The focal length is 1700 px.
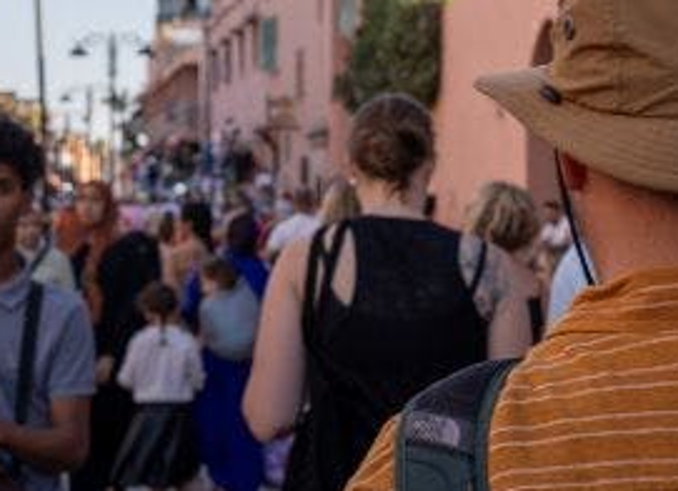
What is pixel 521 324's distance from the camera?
4258mm

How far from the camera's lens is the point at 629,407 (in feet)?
4.63

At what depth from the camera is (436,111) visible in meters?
29.1

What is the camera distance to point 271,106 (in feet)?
158

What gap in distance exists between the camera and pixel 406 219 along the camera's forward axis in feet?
14.2

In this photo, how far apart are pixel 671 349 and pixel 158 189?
57462mm

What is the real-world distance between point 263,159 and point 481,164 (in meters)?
27.6

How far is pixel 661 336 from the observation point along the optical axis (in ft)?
4.76

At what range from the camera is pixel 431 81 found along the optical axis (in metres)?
28.5

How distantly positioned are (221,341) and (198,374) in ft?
1.22

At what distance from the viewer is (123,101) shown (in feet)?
203

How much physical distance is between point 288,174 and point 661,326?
46.4m

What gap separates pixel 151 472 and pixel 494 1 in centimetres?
1530

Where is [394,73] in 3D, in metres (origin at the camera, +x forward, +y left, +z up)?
(28.95, -0.92, 2.90)

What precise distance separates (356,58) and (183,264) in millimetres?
19609

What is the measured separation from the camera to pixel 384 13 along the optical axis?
1192 inches

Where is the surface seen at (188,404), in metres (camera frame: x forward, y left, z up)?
(9.22, 0.81, -0.86)

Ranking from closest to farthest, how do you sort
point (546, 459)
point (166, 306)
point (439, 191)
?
point (546, 459), point (166, 306), point (439, 191)

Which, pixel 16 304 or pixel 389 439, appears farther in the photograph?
pixel 16 304

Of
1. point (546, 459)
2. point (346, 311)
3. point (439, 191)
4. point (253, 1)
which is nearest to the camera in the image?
point (546, 459)

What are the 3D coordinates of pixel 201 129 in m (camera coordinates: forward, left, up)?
(73.18, 5.93, 5.01)

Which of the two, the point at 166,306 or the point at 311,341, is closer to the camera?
the point at 311,341

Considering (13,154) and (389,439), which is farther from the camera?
(13,154)
